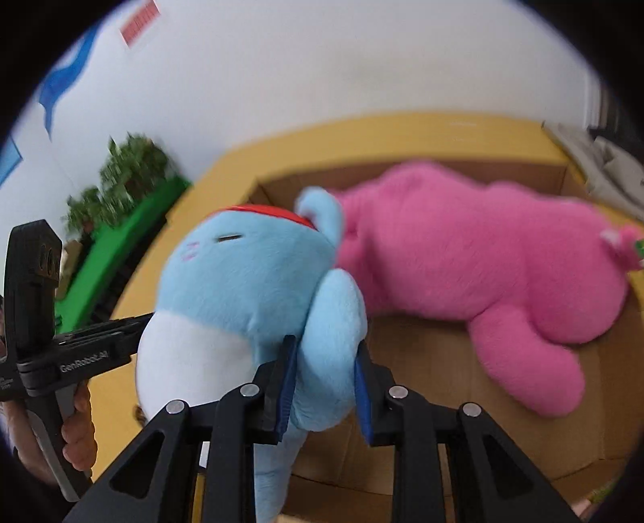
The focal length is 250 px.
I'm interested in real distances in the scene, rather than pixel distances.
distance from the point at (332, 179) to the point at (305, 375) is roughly 24 cm
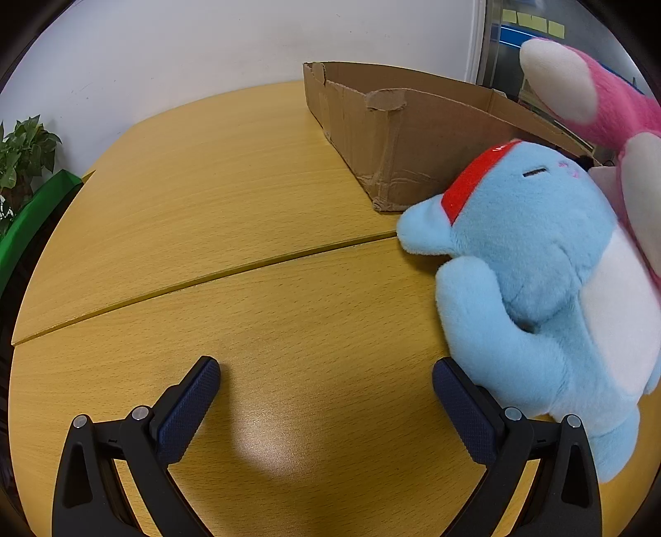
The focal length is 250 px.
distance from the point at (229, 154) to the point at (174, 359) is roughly 26 cm
